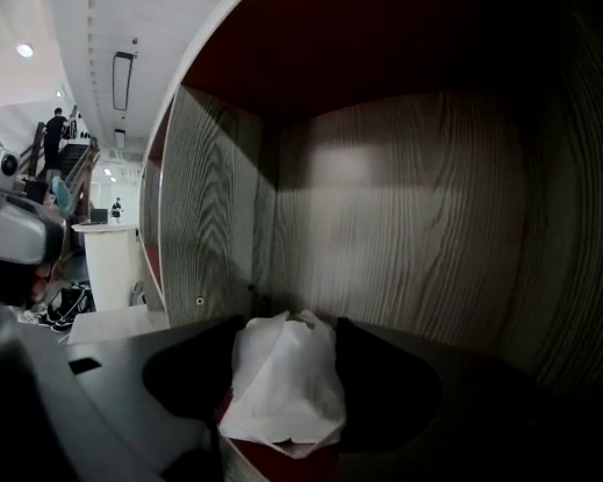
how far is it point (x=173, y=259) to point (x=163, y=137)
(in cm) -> 22.7 cm
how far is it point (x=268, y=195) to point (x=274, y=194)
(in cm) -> 1.0 cm
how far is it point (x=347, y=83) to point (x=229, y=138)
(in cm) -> 12.4 cm
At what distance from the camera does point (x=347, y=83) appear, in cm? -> 11.5 cm
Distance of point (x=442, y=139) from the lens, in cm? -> 10.4 cm
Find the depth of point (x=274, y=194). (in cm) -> 21.6 cm
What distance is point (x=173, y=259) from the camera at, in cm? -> 13.4 cm
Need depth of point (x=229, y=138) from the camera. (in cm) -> 15.5 cm
